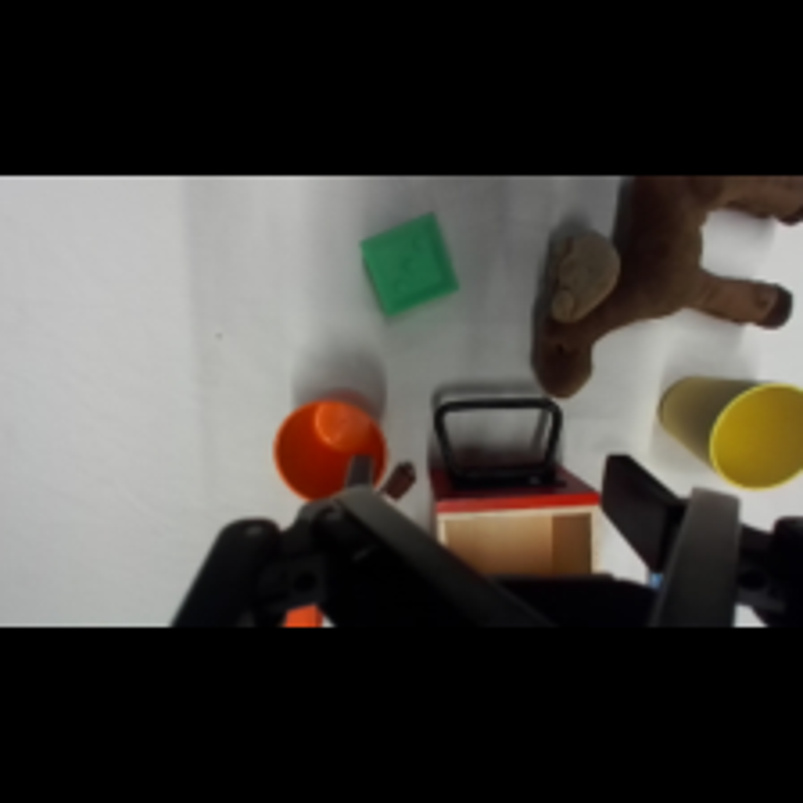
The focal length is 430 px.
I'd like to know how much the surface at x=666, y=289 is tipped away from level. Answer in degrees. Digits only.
17
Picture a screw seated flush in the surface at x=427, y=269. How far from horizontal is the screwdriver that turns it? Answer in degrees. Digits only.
82
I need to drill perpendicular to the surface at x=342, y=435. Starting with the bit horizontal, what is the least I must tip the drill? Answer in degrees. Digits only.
88
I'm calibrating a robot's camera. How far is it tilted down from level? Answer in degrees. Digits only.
77
